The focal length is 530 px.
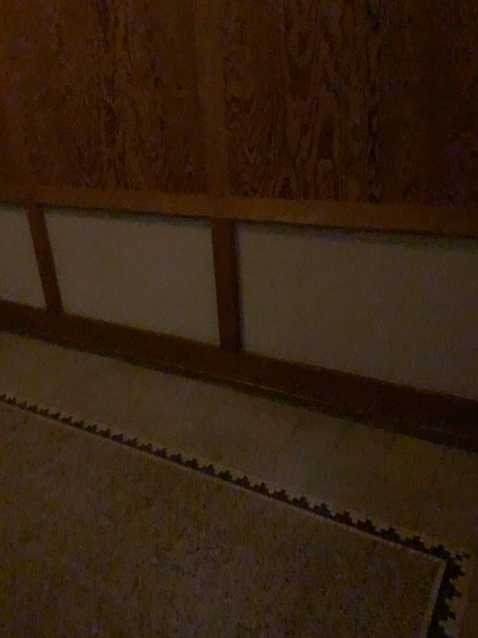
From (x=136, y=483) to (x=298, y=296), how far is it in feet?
3.42

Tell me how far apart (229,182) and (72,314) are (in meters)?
1.45

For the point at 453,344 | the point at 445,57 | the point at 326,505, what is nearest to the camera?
the point at 445,57

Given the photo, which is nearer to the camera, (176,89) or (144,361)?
(176,89)

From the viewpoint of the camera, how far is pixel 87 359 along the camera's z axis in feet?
10.1

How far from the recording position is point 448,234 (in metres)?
1.93

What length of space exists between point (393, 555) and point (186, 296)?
1.54 m

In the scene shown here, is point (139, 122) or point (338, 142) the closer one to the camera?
point (338, 142)

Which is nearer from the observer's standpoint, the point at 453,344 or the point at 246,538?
the point at 246,538

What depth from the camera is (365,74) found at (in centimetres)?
186

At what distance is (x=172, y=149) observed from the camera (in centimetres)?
241

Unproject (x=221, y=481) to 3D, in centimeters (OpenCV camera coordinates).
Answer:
(-6, 66, 206)

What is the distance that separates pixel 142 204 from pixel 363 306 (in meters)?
1.20

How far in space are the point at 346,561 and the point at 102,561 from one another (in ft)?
2.60

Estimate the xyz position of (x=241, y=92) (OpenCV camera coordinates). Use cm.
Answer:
(1, -88, 213)

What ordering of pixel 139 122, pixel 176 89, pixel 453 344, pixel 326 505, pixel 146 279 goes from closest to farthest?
pixel 326 505
pixel 453 344
pixel 176 89
pixel 139 122
pixel 146 279

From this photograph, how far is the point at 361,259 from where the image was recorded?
7.11ft

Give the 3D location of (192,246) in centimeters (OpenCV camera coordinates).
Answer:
(-23, -32, 260)

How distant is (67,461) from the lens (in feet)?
7.28

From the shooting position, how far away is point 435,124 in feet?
5.92

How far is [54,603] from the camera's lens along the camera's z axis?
1.61 metres

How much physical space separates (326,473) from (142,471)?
0.73 meters

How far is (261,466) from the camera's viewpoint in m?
2.13
